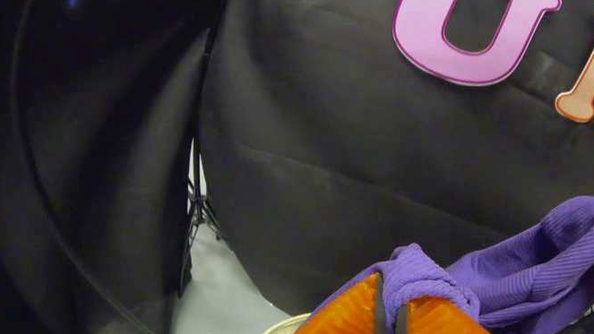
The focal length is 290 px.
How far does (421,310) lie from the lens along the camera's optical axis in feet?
0.327

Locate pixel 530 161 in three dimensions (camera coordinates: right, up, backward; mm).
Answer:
(453, 5, -425)

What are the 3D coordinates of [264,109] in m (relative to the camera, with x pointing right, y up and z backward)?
(-0.070, 0.129, -0.576)

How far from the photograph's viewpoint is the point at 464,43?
402 millimetres

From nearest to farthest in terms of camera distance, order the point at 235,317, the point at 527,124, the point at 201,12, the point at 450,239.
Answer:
the point at 527,124, the point at 201,12, the point at 450,239, the point at 235,317

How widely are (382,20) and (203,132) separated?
478mm

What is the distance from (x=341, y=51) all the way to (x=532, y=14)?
369 mm

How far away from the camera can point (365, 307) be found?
10.9 centimetres

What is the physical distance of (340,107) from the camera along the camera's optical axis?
1.732ft

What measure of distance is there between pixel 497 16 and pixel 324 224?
0.604m

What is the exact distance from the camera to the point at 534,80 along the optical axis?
356mm

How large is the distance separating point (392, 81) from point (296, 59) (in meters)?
0.193

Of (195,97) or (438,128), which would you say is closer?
(438,128)

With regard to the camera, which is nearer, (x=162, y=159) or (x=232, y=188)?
(x=162, y=159)

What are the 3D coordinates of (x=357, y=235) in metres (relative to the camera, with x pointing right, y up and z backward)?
(0.129, -0.175, -0.618)

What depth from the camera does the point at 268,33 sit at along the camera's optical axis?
20.20 inches

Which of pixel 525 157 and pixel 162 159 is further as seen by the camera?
pixel 162 159

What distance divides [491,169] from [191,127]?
0.663m

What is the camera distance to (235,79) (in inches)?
22.54

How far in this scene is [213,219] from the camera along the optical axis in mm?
796

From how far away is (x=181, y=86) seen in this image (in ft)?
1.824

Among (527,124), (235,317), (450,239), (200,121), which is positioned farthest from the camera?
(235,317)

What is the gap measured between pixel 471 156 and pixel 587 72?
0.305m
